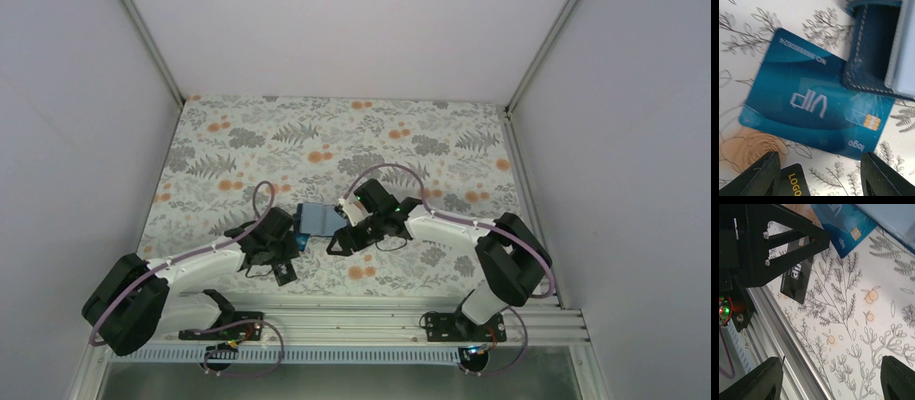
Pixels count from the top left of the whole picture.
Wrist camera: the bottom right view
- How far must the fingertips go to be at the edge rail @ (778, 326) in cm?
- 18.1 centimeters
